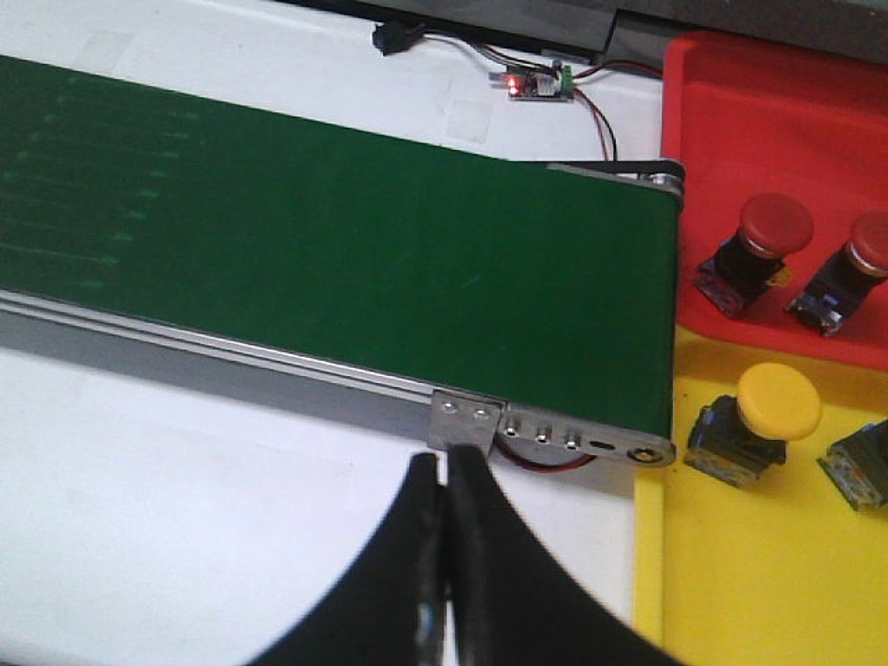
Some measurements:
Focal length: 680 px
Dragging the yellow tray @ x=749, y=557 to the left in the image: toward the centre or away from the centre?

toward the centre

If the gripper moves right in the camera's view, relative to the green belt @ x=321, y=236 is it heading toward it or away from it?

away from it

Suppose the image were accidentally flipped top-to-bottom. On which side of centre would the yellow tray @ x=749, y=557 then be, left or right?

right

